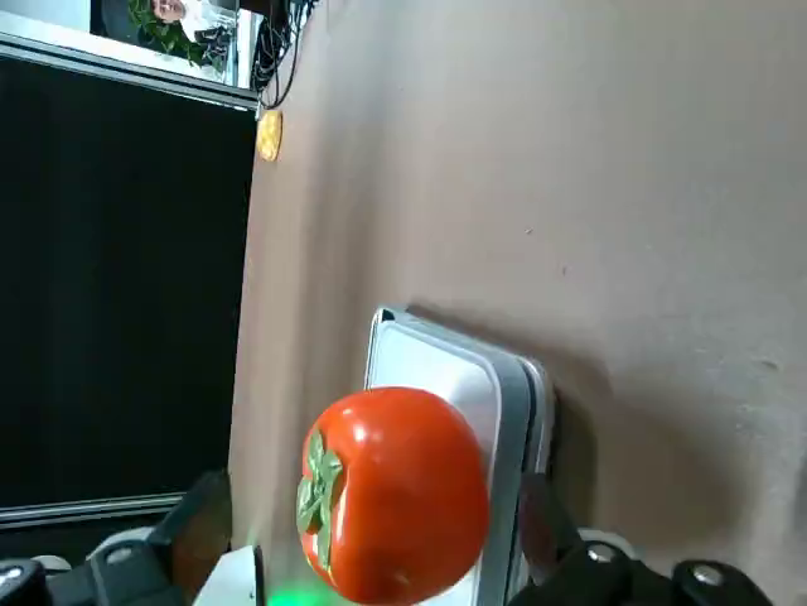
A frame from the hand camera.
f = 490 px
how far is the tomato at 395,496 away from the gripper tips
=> ~1.1 centimeters
